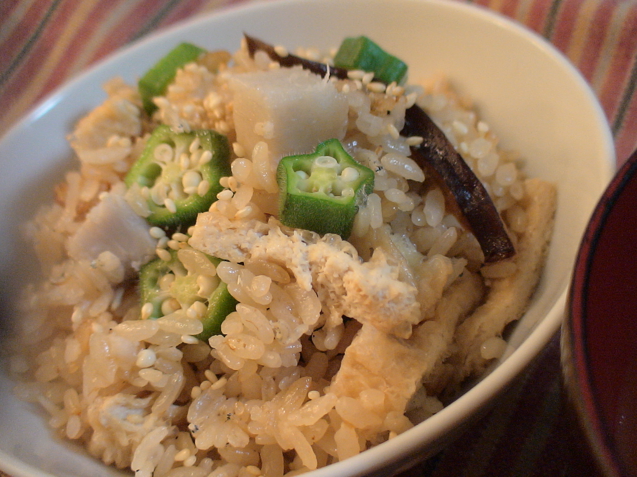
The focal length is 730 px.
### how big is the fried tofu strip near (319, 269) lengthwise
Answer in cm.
4 centimetres

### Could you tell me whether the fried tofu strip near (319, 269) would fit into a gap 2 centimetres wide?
yes

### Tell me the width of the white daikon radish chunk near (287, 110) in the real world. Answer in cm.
2 centimetres

